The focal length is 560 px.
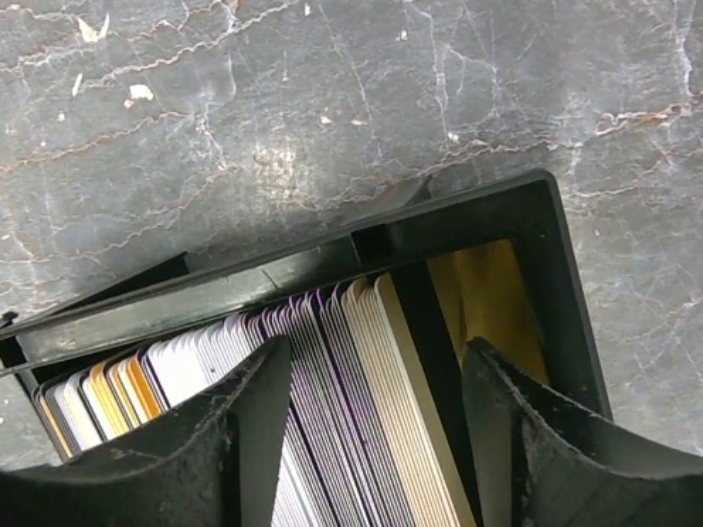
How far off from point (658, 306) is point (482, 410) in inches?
3.79

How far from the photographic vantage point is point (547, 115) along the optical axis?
0.17 metres

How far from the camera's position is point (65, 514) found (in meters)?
0.05

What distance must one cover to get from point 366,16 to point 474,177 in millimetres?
59

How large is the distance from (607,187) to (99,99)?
17.1 cm

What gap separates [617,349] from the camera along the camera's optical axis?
0.18 meters

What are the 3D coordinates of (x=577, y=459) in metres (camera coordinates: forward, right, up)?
(0.066, 0.028, -0.024)

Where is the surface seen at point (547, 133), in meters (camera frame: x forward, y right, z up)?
(0.168, 0.060, 0.040)

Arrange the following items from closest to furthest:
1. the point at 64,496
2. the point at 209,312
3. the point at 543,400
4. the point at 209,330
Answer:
the point at 64,496 → the point at 543,400 → the point at 209,312 → the point at 209,330

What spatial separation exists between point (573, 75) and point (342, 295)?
3.74 inches

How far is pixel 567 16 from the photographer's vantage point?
15.9 cm

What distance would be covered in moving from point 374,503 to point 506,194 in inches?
4.12

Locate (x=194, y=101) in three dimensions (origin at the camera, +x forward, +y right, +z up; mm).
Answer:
(190, -52, 54)

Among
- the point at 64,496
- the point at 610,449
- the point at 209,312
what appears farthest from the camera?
the point at 209,312

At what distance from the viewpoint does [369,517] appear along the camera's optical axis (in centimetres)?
16.2

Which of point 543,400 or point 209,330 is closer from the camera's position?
point 543,400

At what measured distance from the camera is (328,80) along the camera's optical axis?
17.8 centimetres

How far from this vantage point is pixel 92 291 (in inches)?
8.52

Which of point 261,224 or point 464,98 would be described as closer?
point 464,98

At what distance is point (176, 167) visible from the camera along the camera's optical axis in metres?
0.20

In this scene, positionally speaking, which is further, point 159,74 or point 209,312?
point 159,74

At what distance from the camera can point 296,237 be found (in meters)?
0.19

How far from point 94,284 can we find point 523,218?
173 mm
